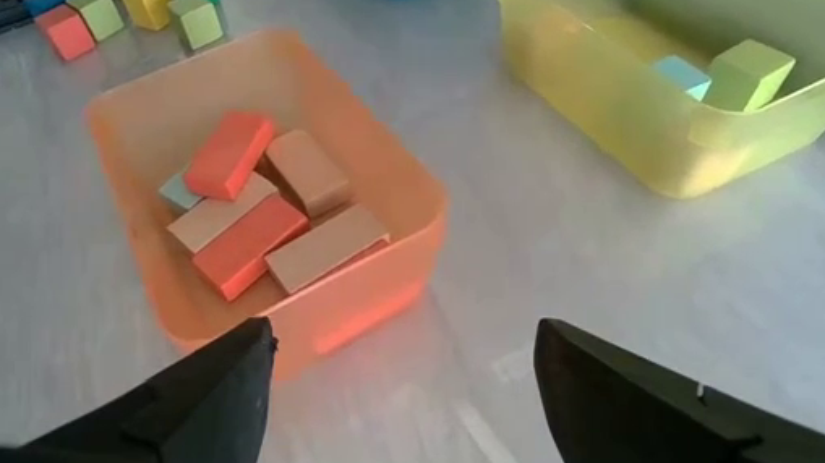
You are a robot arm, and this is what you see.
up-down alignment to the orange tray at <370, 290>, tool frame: down 37mm
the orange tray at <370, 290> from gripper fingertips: 115mm
